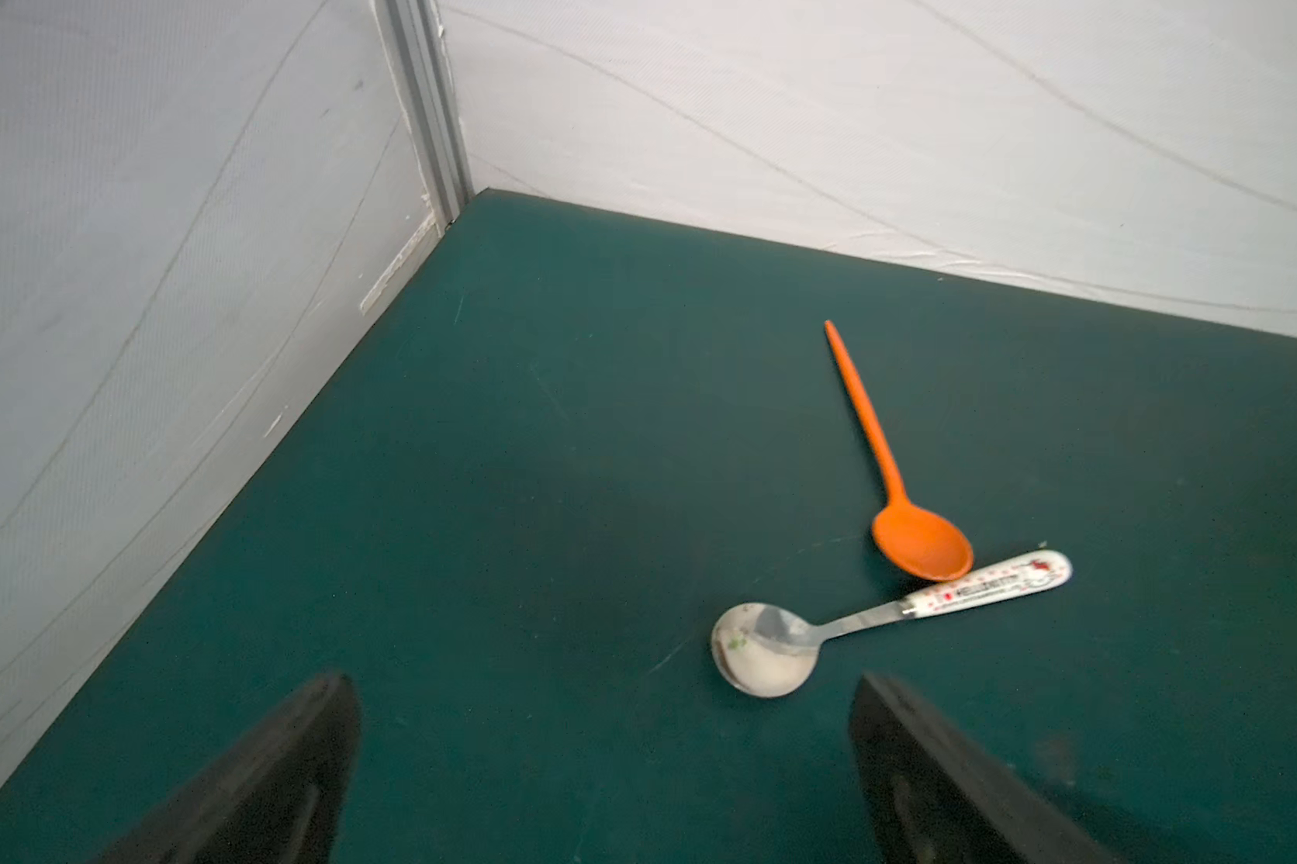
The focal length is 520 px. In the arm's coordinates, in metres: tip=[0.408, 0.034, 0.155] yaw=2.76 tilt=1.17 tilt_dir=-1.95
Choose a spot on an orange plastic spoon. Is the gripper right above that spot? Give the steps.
Orange plastic spoon: pixel (920, 539)
Spot straight below the gripper: (612, 798)
Error right in the picture ≈ 0.150 m
Error up in the picture ≈ 0.095 m
Picture right, in the arm's axes = (cos(yaw), sin(yaw)) = (cos(2.76), sin(2.76)) = (-0.928, 0.372)
Picture up, in the arm's axes = (-sin(yaw), cos(yaw)) = (-0.372, -0.928)
Move = error right × picture right + error up × picture up = 0.150 × (-0.928, 0.372) + 0.095 × (-0.372, -0.928) = (-0.175, -0.032) m
New position = tip + move = (0.408, 0.034) + (-0.175, -0.032) = (0.233, 0.002) m
Distance to move = √((-0.175)² + (-0.032)²) = 0.178 m
Lined up (within 0.02 m)? 0.178 ≥ 0.02, so no
